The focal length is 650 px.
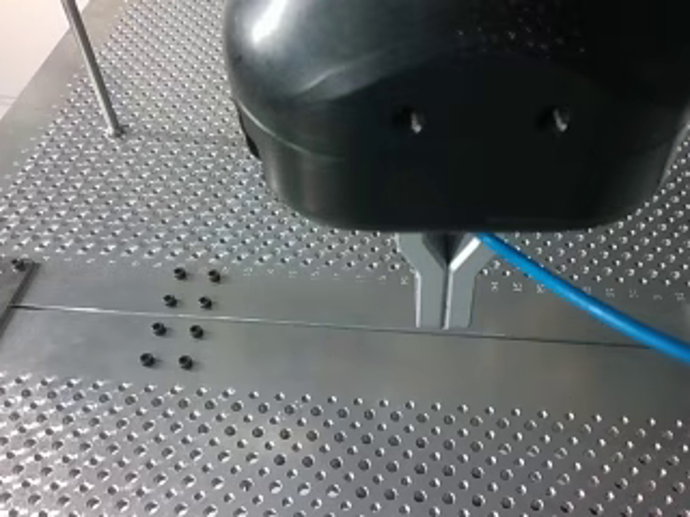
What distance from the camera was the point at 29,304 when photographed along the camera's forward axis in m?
0.573

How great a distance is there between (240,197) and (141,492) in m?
0.298

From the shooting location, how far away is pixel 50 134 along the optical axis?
2.403 feet

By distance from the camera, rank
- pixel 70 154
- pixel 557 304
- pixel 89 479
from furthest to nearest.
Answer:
pixel 70 154 > pixel 557 304 > pixel 89 479

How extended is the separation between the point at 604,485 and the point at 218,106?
560mm

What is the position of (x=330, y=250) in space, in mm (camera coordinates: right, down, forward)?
(-13, -7, 604)

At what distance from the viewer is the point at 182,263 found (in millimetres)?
599

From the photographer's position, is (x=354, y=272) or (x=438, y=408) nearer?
(x=438, y=408)

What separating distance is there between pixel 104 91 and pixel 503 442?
0.522m

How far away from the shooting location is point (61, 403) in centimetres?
50.7

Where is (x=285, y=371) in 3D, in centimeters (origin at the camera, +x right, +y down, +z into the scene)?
(-4.6, 8.9, 51.7)

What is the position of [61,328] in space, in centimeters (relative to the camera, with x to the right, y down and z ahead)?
(-23.1, 5.8, 55.5)

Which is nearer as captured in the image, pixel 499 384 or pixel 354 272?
pixel 499 384

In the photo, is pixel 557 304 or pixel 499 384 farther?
pixel 557 304

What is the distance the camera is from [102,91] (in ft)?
2.274

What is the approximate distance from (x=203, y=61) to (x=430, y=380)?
51.9 centimetres

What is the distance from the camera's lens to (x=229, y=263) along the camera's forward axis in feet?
1.960

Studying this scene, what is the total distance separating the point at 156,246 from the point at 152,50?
34.1cm

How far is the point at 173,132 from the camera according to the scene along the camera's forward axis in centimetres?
72.9

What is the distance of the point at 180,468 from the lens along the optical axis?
0.472 m

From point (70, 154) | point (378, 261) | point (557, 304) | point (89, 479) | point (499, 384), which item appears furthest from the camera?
point (70, 154)

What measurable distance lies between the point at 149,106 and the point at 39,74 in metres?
0.154

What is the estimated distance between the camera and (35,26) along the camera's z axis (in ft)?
5.705
